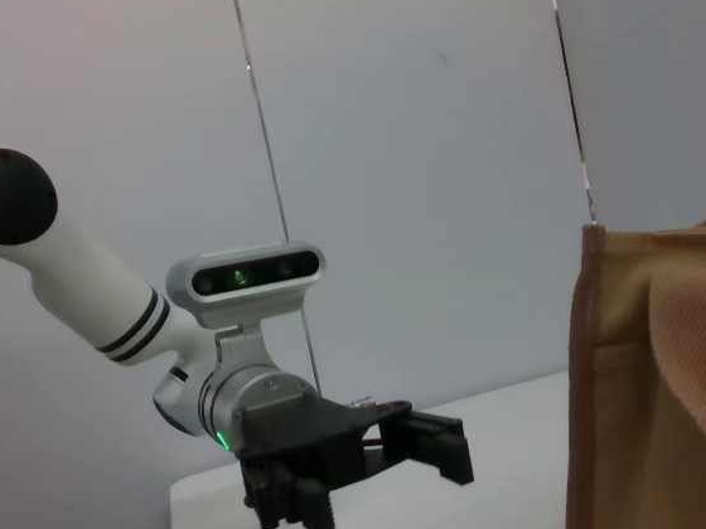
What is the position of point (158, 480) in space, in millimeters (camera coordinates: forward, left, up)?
(882, 222, -247)

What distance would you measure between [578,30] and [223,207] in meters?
0.50

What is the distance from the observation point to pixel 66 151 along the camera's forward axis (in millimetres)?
848

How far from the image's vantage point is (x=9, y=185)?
0.49 m

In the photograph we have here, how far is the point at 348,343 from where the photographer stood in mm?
945

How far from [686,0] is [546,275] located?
14.62 inches

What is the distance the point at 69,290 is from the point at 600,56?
704 mm

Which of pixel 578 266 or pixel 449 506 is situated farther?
pixel 578 266

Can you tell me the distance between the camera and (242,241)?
0.90m

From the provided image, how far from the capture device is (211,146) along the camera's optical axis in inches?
34.90

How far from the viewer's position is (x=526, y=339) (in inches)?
40.03

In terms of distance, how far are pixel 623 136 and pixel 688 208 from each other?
0.13 m

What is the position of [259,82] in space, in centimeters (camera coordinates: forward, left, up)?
(89.7, 10.9, 21.2)

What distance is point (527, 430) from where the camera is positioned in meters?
0.84

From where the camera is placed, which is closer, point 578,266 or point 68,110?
point 68,110

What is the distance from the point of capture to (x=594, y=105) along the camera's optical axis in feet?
3.21

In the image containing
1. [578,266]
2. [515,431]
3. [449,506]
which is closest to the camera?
[449,506]

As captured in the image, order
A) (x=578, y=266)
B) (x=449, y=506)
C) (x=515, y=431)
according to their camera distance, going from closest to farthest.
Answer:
(x=449, y=506)
(x=515, y=431)
(x=578, y=266)

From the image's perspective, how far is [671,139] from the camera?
0.88m

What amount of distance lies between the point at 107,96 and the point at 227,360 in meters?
0.45

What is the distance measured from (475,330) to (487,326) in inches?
0.67

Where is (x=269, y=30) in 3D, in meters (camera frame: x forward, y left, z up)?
(0.896, 0.097, 0.271)
